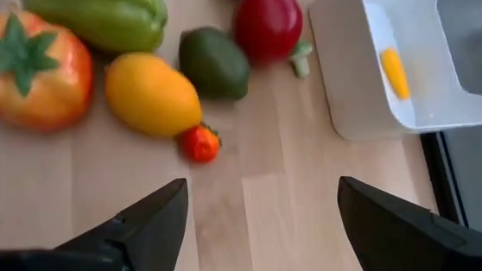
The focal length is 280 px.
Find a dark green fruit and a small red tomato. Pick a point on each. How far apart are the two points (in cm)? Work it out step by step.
Dark green fruit: pixel (212, 58), depth: about 23.3 cm
Small red tomato: pixel (269, 15), depth: about 24.9 cm
Gap in the image plane: about 6.6 cm
Depth gap = 24.9 - 23.3 = 1.6 cm
Distance = sqrt(gap in the image plane^2 + depth gap^2) = sqrt(6.6^2 + 1.6^2) = 6.8 cm
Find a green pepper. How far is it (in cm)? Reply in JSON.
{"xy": [116, 18], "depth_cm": 19.6}
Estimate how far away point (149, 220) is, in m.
0.073
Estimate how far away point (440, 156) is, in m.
0.329
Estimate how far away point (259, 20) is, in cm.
25.0
